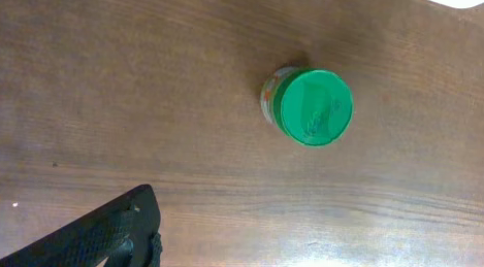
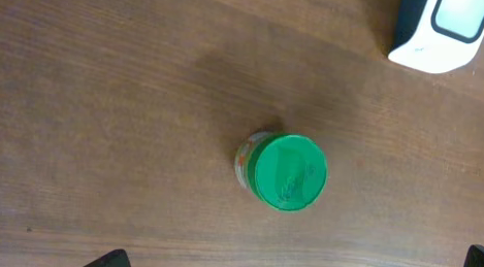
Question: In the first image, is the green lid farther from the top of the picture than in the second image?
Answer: no

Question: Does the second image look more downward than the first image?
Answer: no

